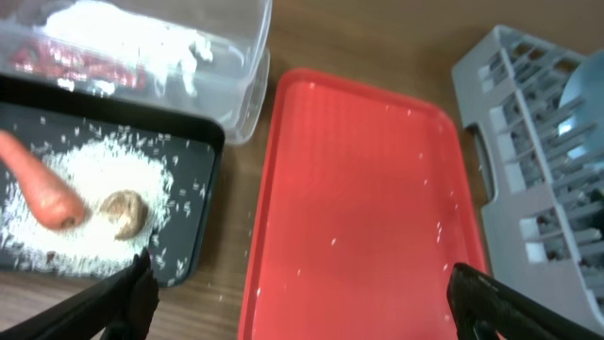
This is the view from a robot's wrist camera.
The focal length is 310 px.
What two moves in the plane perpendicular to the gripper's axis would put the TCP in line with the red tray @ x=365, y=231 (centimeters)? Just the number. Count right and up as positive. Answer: 7.9, -16.3
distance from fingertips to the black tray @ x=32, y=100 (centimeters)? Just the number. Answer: 38.9
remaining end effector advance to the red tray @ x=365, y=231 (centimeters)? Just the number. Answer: 23.8
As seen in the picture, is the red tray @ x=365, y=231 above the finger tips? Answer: yes
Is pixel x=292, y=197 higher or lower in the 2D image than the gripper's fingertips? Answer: higher
